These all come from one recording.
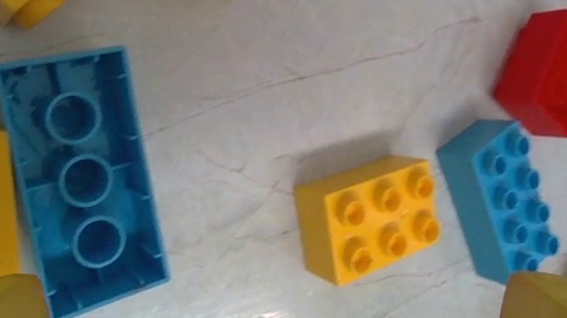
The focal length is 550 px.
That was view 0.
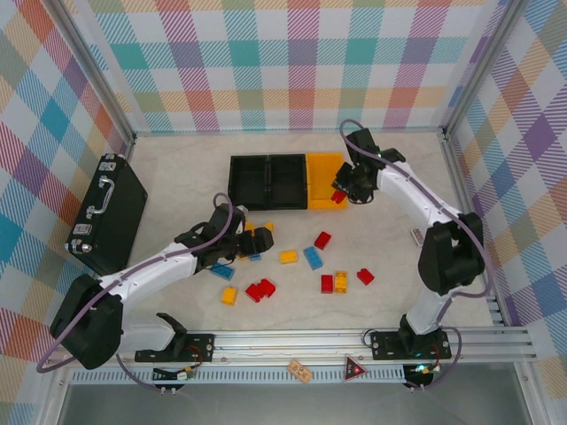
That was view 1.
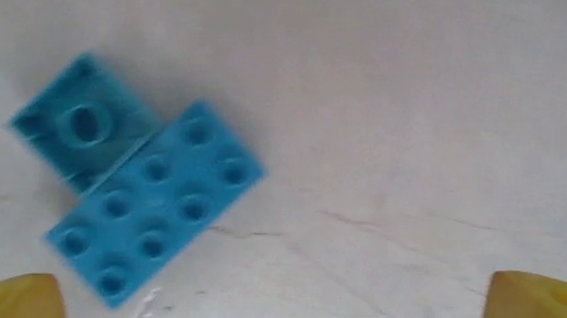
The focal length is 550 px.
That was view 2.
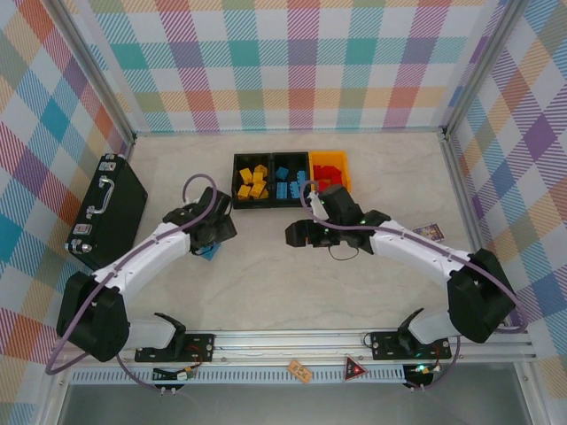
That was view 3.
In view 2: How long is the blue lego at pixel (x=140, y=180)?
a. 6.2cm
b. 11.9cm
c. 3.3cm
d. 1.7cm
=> a
